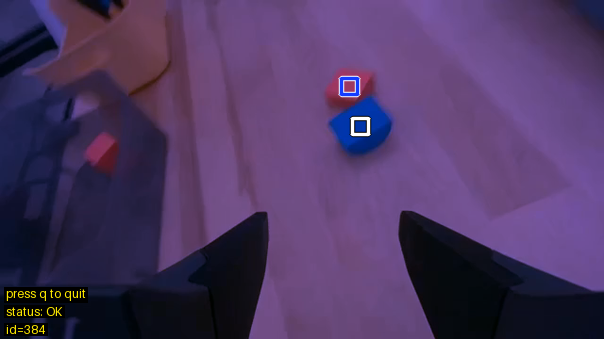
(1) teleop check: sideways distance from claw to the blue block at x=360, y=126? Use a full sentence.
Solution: Measured sideways from the fingers, the position of the blue block at x=360, y=126 is 3.0 centimetres to the right.
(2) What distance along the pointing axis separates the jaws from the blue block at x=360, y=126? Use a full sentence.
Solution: Projected onto the approach axis, the distance from the fingertips to the blue block at x=360, y=126 comes to 11.8 centimetres.
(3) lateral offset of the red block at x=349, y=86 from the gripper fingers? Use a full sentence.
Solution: The side offset from the fingertips to the red block at x=349, y=86 works out to 2.7 centimetres to the right.
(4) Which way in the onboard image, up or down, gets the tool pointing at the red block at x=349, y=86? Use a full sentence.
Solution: To point right at the red block at x=349, y=86, the image-frame shift for the gripper is up.
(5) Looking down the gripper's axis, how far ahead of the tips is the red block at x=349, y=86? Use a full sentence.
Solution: Measured along the approach axis, the fingertips are short of the red block at x=349, y=86 by 15.7 centimetres.
